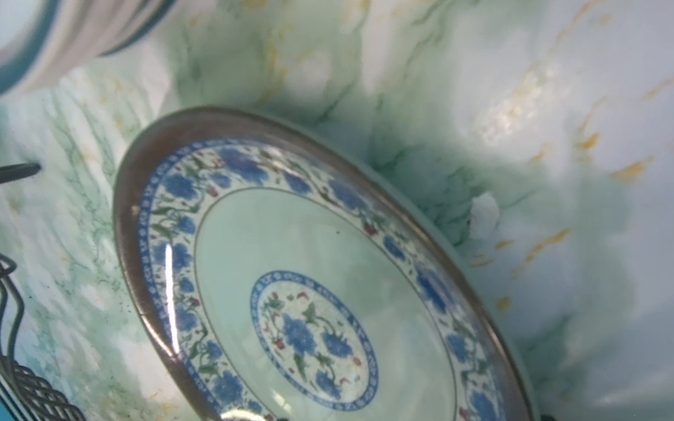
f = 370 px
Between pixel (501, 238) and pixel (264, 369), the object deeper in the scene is pixel (264, 369).
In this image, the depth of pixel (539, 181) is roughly 7 centimetres.
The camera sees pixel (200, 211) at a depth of 13 centimetres.
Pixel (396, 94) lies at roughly 8 centimetres from the camera.
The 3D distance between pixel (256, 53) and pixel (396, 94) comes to 4 centimetres.
